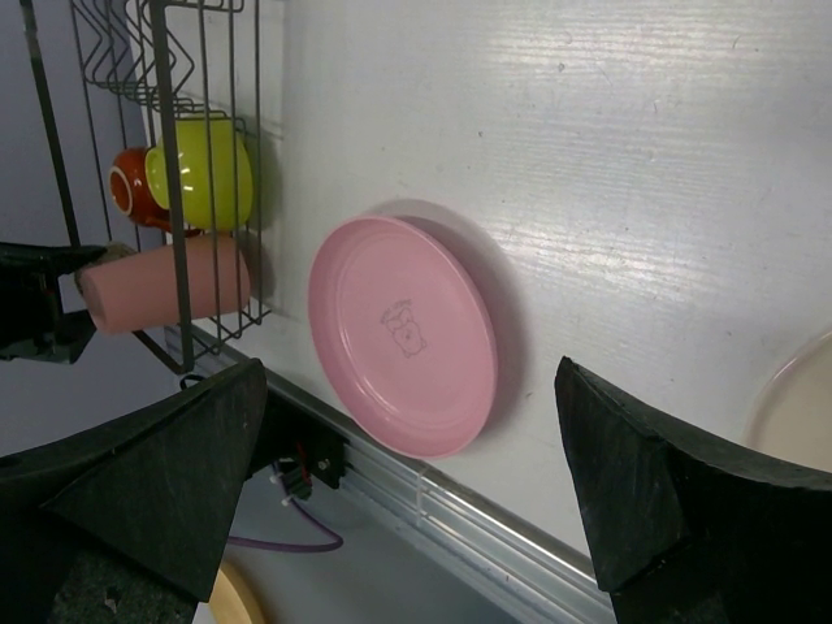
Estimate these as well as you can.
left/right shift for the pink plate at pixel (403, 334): left by 15 mm
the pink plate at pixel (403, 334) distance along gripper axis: 171 mm
